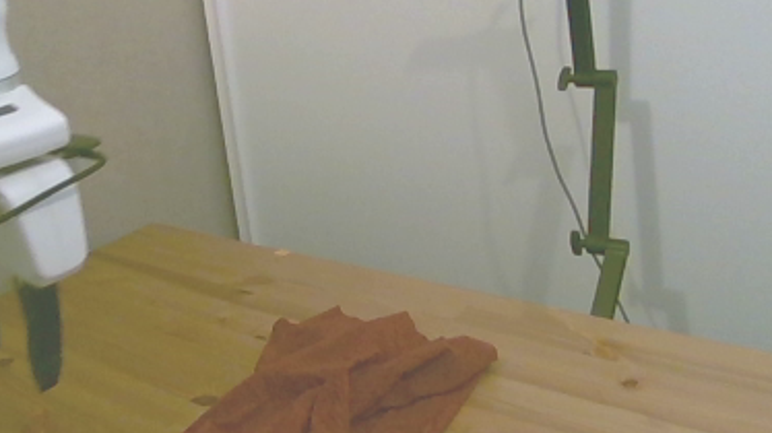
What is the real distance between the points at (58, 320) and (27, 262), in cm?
7.1
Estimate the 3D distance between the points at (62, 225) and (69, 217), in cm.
0.7
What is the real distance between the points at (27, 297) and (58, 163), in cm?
10.4
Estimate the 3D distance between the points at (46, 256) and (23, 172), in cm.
5.5
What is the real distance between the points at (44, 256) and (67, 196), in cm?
4.0
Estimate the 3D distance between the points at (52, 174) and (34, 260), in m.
0.057
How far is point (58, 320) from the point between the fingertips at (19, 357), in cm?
7.1
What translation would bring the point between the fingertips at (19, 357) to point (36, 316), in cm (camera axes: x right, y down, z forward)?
3.0, -4.5, -6.0
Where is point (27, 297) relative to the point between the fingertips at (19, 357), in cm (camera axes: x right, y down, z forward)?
2.5, -5.9, -6.3
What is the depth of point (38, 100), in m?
0.546
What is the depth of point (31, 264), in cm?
52.0
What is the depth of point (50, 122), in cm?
51.8
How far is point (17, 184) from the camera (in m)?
0.498
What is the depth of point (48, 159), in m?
0.519
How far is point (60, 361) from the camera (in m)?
0.586
